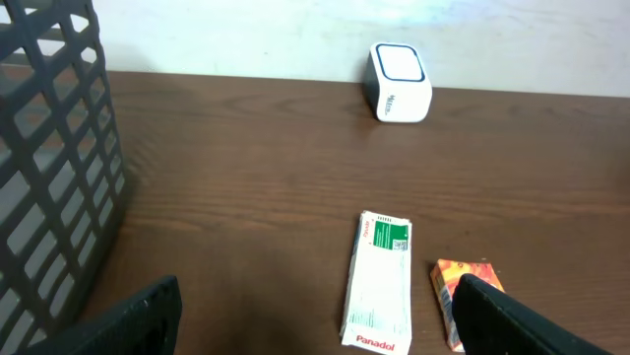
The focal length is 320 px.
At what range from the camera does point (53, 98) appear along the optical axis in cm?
17.8

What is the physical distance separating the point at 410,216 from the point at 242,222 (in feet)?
0.62

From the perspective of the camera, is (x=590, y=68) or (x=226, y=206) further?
(x=590, y=68)

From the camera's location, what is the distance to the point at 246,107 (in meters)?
0.50

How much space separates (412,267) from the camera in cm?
31.7

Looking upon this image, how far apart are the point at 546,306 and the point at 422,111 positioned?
31.2 centimetres

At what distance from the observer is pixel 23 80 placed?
0.15m

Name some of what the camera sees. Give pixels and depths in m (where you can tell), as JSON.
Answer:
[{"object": "large grey mesh basket", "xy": [50, 148]}, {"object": "white Panadol box", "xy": [378, 282], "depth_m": 0.276}, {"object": "small orange box", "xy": [465, 269]}]

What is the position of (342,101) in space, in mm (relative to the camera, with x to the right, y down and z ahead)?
(43, -134, 555)

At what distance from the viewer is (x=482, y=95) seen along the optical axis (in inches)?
25.54

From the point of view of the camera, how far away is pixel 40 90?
0.544ft

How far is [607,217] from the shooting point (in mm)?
412

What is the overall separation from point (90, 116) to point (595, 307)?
1.549ft

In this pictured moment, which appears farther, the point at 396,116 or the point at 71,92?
the point at 396,116

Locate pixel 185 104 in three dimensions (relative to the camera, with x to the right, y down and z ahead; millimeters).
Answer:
(-202, -114, 488)

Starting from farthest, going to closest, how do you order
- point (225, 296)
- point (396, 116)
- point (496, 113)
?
point (496, 113), point (396, 116), point (225, 296)

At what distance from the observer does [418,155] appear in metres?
0.46

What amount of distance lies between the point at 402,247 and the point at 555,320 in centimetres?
15.5
